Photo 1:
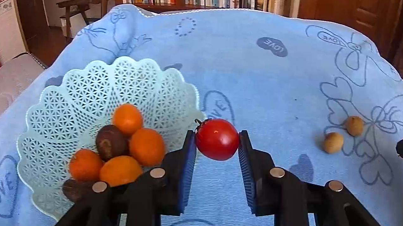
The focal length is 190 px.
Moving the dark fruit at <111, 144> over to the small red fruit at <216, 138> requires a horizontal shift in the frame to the right.
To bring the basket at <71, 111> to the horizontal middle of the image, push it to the right.
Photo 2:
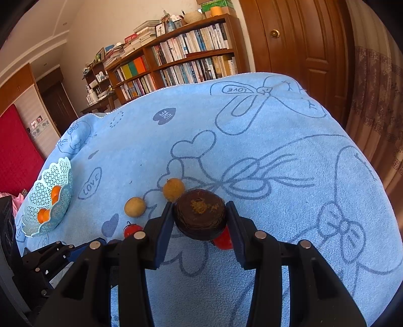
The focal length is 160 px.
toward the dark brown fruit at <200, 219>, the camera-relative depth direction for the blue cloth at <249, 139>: closer
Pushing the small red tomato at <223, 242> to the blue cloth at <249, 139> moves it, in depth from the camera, farther
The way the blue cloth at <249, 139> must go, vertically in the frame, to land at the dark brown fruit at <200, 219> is down.
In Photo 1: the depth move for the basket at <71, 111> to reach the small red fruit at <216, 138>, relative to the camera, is closer
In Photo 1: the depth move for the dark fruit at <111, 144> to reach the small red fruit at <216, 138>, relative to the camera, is closer
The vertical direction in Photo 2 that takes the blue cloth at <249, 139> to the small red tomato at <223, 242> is down.
